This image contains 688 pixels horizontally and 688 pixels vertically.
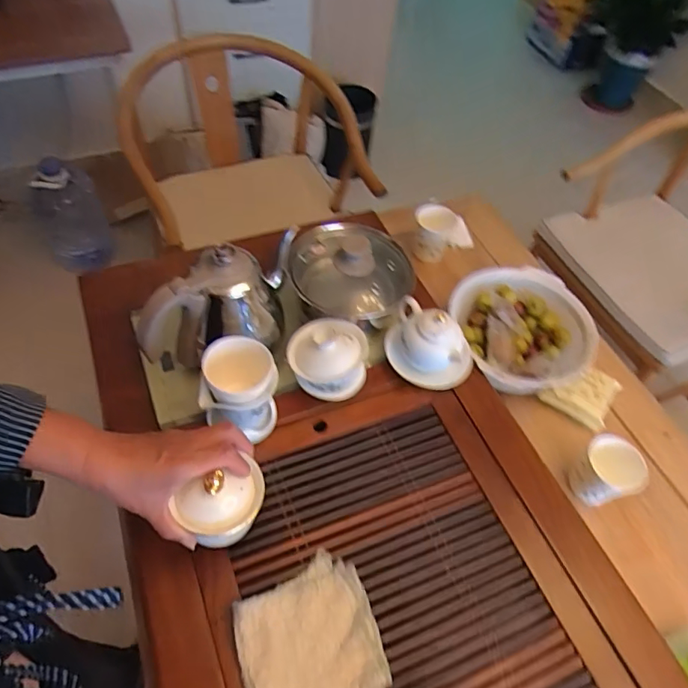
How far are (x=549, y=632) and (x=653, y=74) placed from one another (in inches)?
104.07

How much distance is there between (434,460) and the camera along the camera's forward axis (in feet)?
2.066

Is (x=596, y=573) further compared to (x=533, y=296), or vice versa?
(x=533, y=296)

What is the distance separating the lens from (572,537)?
59.4cm

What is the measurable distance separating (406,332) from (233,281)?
23.3 centimetres

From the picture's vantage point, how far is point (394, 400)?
2.193 ft

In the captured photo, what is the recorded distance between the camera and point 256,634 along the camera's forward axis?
1.579 feet

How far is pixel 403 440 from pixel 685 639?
1.217 ft

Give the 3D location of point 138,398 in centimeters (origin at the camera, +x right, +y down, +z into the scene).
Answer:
(-26.6, 7.1, 65.8)

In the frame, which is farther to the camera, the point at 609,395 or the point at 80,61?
the point at 80,61

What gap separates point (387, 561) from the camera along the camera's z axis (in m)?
0.552

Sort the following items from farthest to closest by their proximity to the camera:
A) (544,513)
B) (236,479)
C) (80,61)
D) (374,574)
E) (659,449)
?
(80,61) > (659,449) > (544,513) > (374,574) > (236,479)

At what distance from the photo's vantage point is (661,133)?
1.336 m

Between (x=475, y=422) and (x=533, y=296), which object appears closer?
(x=475, y=422)

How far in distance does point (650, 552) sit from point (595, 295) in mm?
840

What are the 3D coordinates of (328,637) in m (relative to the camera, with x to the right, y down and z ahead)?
(-0.015, 0.286, 0.496)

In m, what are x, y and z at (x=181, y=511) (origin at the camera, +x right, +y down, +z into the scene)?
(-0.151, 0.156, 0.472)

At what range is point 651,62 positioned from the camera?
2.341 metres

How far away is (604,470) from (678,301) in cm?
79.9

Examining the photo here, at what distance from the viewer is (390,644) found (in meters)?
0.508

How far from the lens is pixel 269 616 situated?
1.612 ft

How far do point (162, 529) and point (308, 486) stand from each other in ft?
0.625

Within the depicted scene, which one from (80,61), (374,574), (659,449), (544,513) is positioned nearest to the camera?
(374,574)
